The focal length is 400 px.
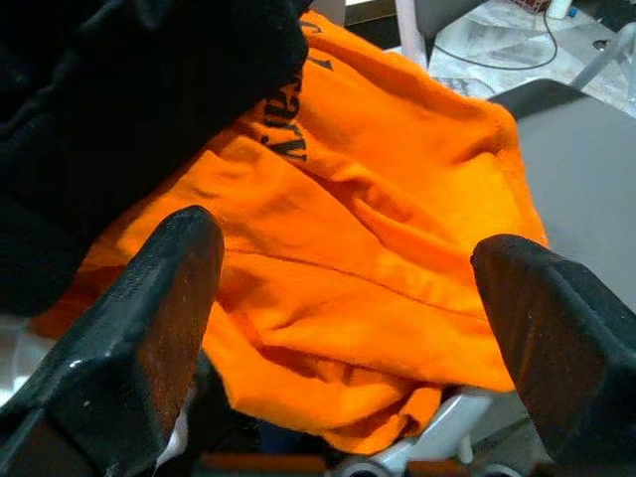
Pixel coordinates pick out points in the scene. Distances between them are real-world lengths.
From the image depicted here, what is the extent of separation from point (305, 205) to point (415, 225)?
2.74 inches

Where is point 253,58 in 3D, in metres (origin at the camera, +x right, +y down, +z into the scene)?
(-0.025, -0.071, 0.161)

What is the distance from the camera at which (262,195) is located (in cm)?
16.5

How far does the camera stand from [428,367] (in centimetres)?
17.7

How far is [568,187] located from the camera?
1.606 feet

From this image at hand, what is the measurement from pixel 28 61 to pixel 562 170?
0.553m

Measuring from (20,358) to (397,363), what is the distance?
0.494 feet

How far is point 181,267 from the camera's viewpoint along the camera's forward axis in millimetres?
74

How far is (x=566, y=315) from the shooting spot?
2.64 inches

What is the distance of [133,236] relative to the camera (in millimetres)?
159

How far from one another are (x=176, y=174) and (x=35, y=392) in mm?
120

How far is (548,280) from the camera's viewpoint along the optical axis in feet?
0.240

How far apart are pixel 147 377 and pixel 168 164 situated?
0.119 meters

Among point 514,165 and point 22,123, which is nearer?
point 22,123

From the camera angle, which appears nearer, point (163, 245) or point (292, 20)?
point (163, 245)

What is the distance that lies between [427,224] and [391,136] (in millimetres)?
57

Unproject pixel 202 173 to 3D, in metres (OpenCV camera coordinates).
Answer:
(-0.047, -0.025, 0.165)

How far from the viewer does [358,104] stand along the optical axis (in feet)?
0.743

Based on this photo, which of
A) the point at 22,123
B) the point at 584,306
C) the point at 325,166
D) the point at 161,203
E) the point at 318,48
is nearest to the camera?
the point at 584,306

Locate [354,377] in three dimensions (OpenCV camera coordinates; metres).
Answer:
(0.016, 0.061, 0.176)

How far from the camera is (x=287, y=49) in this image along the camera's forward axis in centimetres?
16.9

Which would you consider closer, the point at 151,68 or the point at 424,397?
the point at 151,68

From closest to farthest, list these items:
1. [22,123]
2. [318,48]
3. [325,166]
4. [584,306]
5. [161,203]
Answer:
[584,306] < [22,123] < [161,203] < [325,166] < [318,48]
